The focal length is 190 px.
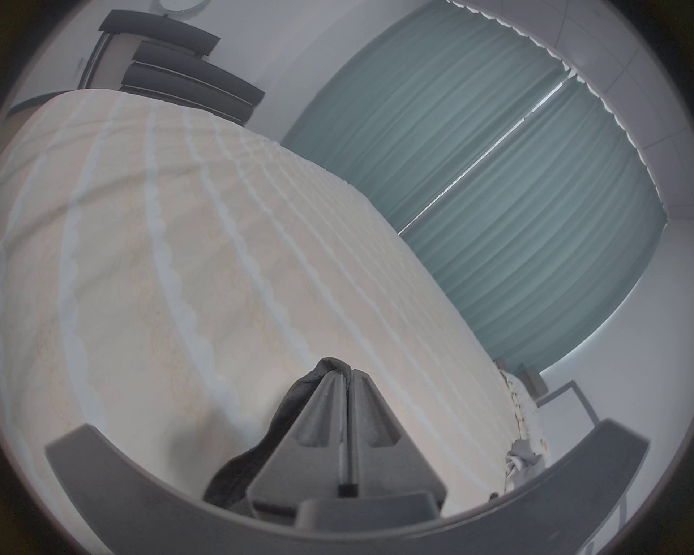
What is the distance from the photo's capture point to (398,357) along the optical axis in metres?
0.249

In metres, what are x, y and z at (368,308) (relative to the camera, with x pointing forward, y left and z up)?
(0.279, -0.034, -0.047)

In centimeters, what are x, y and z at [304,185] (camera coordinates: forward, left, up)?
(44.4, 10.6, 23.4)

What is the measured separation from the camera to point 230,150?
284 millimetres

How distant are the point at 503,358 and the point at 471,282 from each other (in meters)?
0.743

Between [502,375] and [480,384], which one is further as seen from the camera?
[502,375]

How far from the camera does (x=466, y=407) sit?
0.305 metres

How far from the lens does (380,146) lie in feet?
4.421

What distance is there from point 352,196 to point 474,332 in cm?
135.5

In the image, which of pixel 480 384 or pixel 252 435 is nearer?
pixel 252 435

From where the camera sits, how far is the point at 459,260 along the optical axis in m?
1.255

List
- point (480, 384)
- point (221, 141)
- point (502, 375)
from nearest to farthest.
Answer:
point (221, 141), point (480, 384), point (502, 375)

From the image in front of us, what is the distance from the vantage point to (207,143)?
237 millimetres

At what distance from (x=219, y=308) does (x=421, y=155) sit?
1603mm

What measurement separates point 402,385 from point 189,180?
0.367 metres

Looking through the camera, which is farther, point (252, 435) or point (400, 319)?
point (400, 319)

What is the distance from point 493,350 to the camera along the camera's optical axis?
1.231m

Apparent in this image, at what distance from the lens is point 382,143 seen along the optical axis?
133.1 cm

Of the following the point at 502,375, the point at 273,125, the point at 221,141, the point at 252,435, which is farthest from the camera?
the point at 273,125

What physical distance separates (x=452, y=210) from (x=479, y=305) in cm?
74.2

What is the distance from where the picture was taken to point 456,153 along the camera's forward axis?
43.48 inches

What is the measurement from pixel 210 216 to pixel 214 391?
0.544ft

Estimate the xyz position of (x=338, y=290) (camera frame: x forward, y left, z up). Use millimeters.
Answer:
(251, 11, -18)
